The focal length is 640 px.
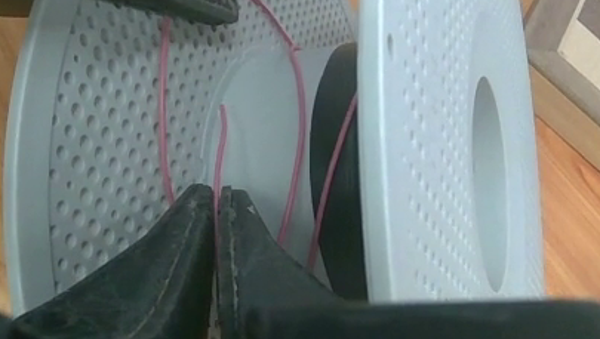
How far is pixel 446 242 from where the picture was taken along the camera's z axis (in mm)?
114

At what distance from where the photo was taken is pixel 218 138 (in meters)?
0.16

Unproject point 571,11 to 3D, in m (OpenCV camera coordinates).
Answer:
(0.151, -0.089, 0.363)

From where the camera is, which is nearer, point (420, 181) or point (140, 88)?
point (420, 181)

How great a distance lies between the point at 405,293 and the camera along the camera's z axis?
0.10 meters

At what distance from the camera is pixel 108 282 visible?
8.8cm

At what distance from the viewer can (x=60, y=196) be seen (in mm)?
119

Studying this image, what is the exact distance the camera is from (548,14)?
0.35 m

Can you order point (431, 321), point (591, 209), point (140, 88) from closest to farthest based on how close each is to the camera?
1. point (431, 321)
2. point (140, 88)
3. point (591, 209)

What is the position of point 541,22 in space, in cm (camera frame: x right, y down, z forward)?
(12.8, -7.9, 34.6)

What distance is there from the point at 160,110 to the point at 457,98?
65mm

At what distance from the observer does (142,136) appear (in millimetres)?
139

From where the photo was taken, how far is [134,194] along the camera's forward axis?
0.451 ft

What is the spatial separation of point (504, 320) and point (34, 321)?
5.8cm

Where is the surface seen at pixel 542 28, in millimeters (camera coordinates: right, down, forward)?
(129, -76, 346)

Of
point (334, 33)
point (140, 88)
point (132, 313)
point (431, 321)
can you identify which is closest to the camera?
point (431, 321)

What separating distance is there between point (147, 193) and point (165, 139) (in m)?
0.01

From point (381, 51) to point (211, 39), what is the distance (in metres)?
0.07

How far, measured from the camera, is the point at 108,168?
132mm

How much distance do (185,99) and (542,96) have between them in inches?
9.86

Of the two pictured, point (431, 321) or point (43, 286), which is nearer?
point (431, 321)

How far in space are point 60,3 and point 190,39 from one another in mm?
42

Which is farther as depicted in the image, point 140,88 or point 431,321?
point 140,88
